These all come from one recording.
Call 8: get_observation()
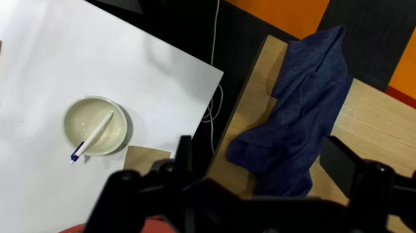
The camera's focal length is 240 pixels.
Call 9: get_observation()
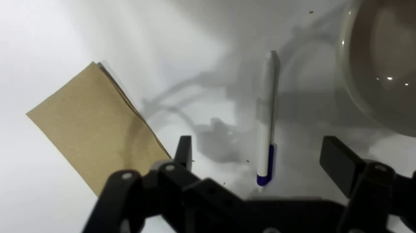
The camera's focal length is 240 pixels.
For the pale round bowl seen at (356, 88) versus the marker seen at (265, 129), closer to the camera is the pale round bowl.
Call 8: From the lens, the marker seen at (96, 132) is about 21.9 inches away.
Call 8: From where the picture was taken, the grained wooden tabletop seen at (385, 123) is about 27.7 inches away.
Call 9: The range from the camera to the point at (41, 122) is 10.1 inches.
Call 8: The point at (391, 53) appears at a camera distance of 59.7 inches.
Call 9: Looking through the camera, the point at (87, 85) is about 9.4 inches away.
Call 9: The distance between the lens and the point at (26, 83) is 9.7 inches.
